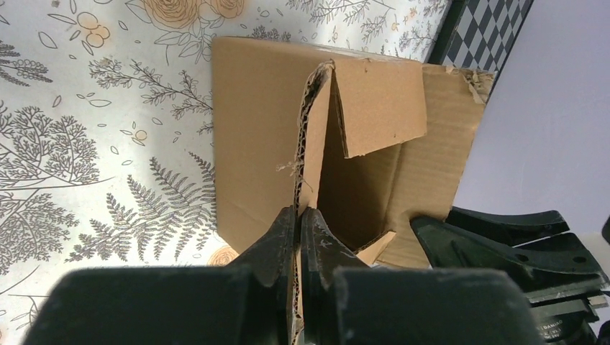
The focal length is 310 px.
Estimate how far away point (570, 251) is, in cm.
22.0
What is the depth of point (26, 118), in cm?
16.7
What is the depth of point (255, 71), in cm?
18.8
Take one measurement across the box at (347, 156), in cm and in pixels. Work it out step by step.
Real span ≈ 18.8 cm
Edge pixels: (214, 142), (462, 169)
Apparent span = √((462 - 214)² + (169 - 142)²) = 249 px
